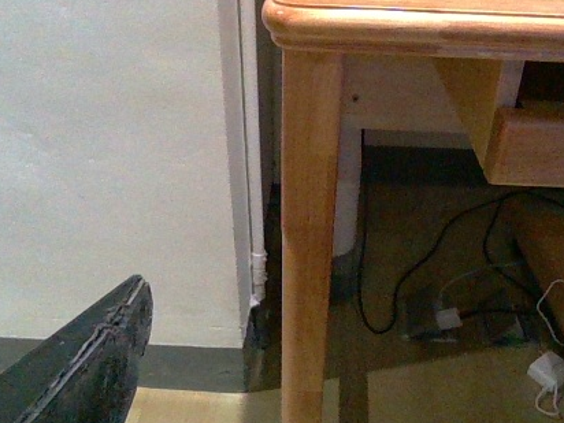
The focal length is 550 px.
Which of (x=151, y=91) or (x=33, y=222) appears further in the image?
(x=33, y=222)

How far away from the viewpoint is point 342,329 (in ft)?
3.53

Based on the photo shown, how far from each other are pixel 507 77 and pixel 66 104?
0.56 m

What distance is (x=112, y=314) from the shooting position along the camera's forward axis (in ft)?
0.29

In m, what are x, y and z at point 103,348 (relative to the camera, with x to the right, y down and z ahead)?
(-0.027, 0.020, 0.084)

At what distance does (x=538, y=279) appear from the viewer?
42.88 inches

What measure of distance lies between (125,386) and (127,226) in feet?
2.39

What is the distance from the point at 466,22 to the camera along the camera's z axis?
0.972ft

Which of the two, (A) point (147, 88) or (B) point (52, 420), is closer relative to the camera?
(B) point (52, 420)

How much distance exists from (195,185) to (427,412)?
54.4 cm

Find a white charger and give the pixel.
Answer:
(550, 374)

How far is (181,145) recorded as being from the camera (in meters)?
0.72

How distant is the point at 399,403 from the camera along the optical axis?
36.71 inches

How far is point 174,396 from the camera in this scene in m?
0.96

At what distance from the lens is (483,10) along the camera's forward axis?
306mm

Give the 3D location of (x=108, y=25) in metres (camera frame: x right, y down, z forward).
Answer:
(-0.200, -0.216, 0.636)

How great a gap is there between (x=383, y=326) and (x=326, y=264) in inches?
27.17

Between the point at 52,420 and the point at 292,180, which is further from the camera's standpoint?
the point at 292,180
